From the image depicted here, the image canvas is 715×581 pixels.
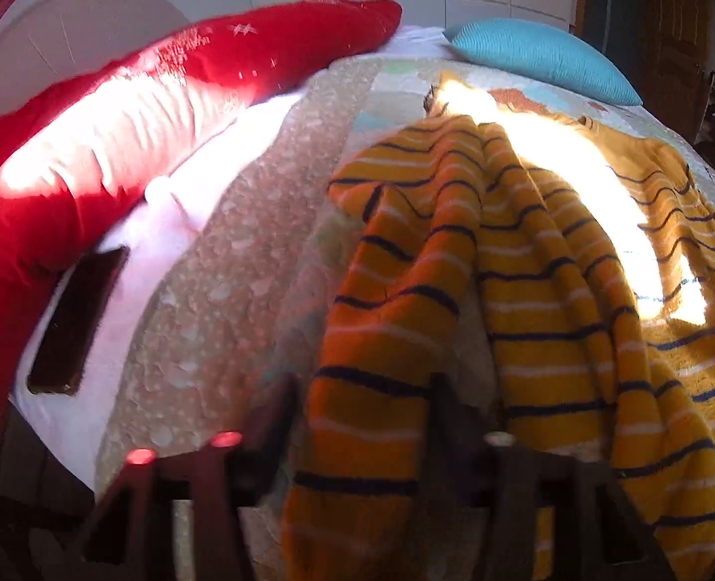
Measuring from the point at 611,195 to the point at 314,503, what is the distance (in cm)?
31.8

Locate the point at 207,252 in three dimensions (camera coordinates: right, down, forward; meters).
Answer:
(-0.106, -0.028, 0.199)

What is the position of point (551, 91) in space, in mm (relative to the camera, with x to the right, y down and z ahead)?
(341, -357, 375)

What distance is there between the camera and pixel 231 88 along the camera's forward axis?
302mm

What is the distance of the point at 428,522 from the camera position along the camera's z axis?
95 mm

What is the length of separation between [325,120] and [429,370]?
0.985ft

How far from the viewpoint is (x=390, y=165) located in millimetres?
208

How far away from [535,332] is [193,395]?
17.7 cm

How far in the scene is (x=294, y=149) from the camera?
271mm

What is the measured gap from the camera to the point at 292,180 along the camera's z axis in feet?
0.796

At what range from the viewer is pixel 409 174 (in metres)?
0.201

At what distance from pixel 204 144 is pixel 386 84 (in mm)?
269

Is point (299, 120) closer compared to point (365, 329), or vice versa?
point (365, 329)

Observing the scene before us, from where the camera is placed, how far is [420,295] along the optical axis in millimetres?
121

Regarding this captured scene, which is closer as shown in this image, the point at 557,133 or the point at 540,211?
the point at 540,211

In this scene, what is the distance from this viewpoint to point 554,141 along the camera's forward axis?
257 millimetres

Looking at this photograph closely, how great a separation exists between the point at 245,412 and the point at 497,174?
8.54 inches

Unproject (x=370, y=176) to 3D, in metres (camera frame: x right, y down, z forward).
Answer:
(0.009, -0.080, 0.205)

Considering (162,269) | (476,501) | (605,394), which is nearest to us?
(476,501)

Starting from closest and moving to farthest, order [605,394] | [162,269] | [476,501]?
[476,501] → [605,394] → [162,269]

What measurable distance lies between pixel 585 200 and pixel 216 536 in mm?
297

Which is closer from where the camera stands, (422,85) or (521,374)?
(521,374)

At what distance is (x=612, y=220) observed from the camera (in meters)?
0.181
